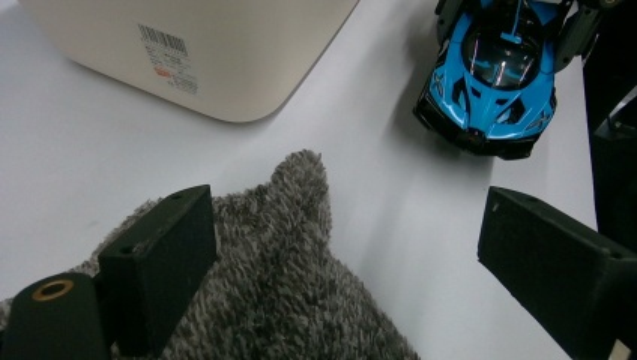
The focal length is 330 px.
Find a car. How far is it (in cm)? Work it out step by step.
Position in the image: (487, 101)
Edge pixels: (434, 69), (553, 83)
Size in pixels = sqrt((553 - 434)^2 + (83 - 69)^2) = 120 px
Actual size ≈ 6.5 cm
Distance from the camera = focal length * actual size / size in pixels = 330 * 6.5 / 120 = 17.9 cm
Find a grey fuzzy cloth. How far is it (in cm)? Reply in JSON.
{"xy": [284, 306], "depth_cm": 10.8}
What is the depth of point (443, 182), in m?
0.20
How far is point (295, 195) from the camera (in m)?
0.14
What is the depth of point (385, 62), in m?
0.25
